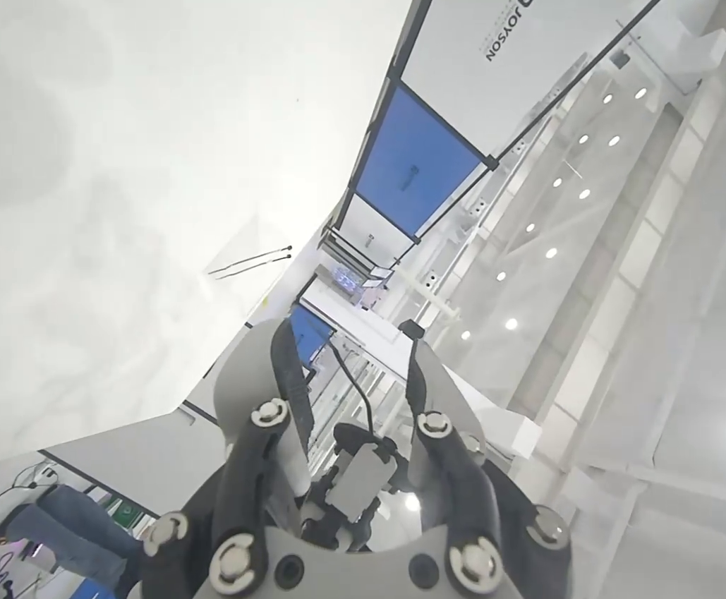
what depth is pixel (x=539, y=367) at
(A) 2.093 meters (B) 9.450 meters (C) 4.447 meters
(C) 4.447 meters
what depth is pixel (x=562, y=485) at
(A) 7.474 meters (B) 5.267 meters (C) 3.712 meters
(C) 3.712 meters
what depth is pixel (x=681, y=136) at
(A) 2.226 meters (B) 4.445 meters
(B) 4.445 meters
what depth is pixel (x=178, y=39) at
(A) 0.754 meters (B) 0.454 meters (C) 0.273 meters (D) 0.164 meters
(D) 0.164 meters
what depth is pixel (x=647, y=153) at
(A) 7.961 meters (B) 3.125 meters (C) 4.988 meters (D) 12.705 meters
(C) 4.988 meters
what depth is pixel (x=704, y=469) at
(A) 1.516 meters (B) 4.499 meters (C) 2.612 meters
(C) 2.612 meters
